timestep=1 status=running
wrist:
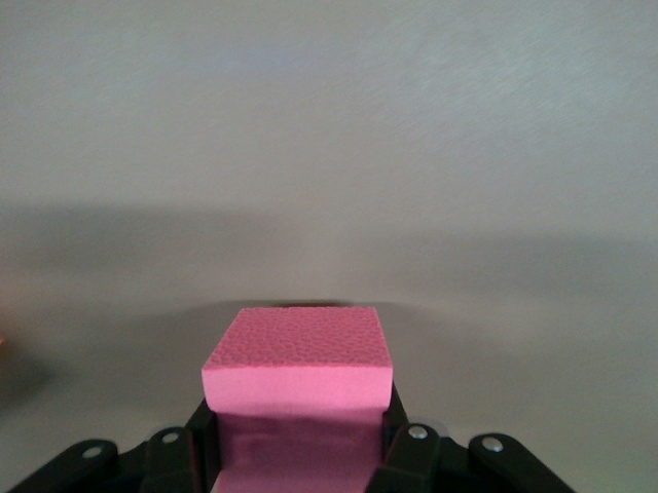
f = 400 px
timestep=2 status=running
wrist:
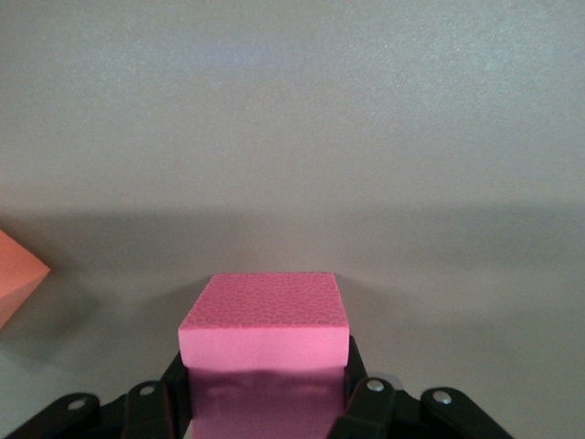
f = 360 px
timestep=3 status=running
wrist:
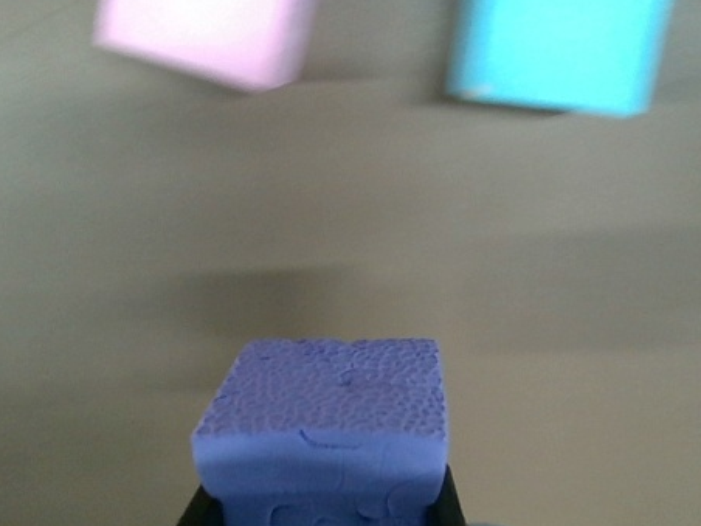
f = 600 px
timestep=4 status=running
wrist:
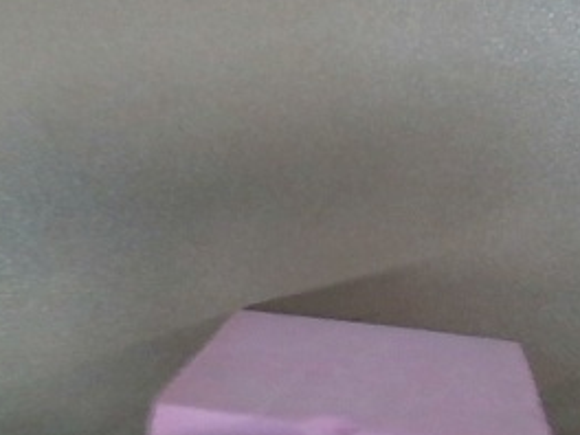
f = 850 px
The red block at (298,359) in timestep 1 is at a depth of 5.0 inches.
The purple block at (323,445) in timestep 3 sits 5.1 inches from the camera.
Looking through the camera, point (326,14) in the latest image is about 7.1 inches away.
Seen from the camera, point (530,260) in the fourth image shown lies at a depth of 7.1 inches.
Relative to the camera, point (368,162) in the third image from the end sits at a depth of 6.6 inches.
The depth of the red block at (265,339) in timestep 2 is 4.9 inches.
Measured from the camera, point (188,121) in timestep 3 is 11.1 inches away.
